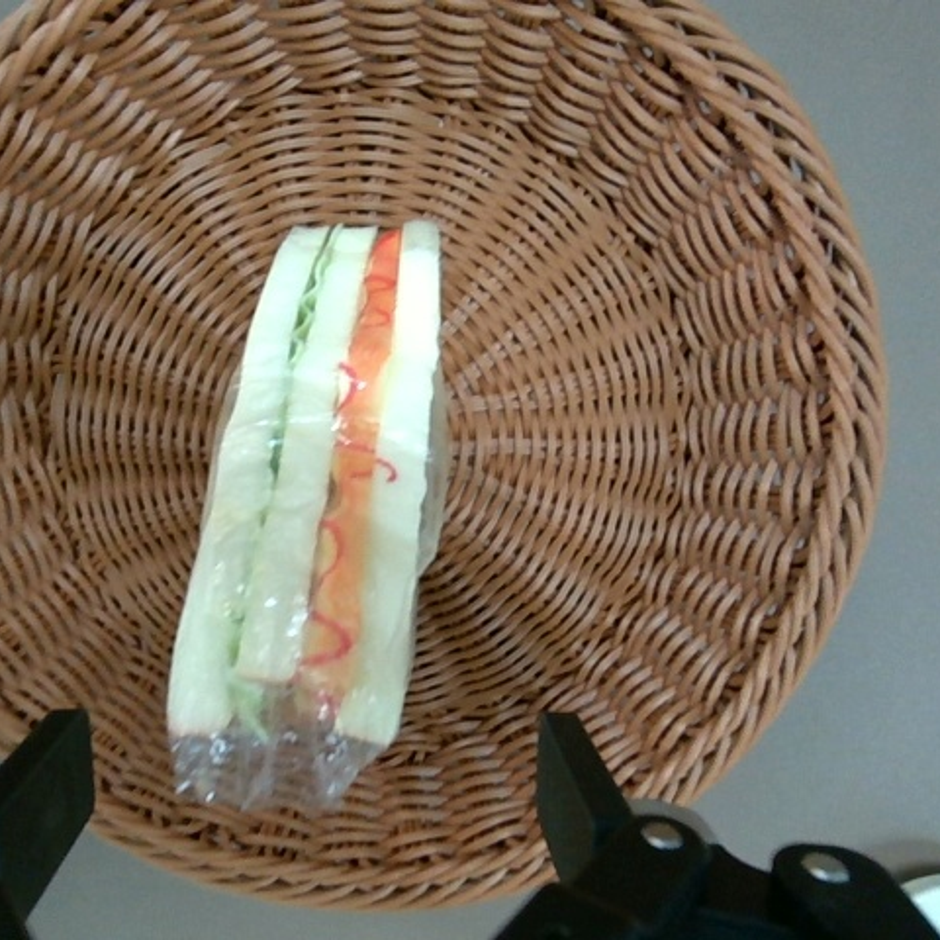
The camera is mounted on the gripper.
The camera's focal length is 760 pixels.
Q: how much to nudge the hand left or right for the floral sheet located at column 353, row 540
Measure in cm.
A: no floral sheet in view
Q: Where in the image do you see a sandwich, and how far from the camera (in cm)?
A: column 314, row 502, 17.0 centimetres
